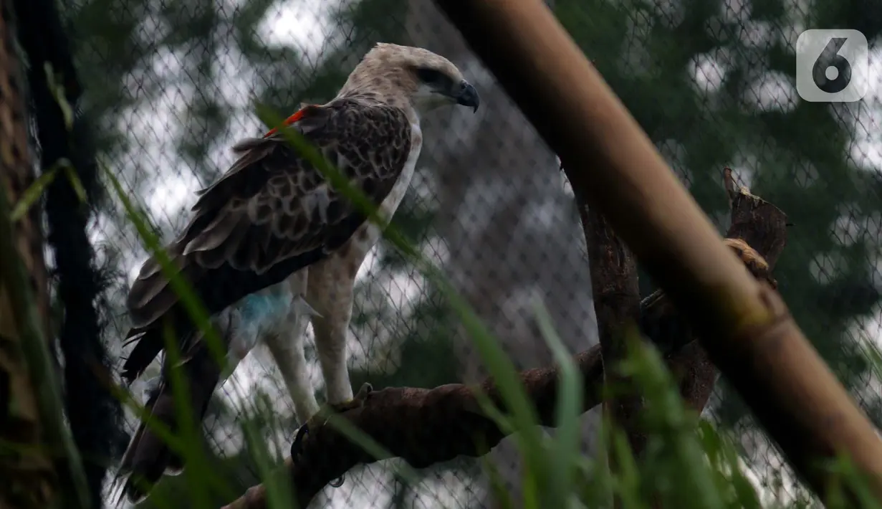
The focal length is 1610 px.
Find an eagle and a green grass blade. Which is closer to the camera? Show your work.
Eagle: at (283, 247), depth: about 203.3 cm
Green grass blade: at (564, 413), depth: about 108.5 cm
Comparison: 108.5 < 203.3
Closer to the camera: green grass blade
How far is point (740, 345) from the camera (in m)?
1.066
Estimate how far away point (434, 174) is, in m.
2.579
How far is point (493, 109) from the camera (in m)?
2.579
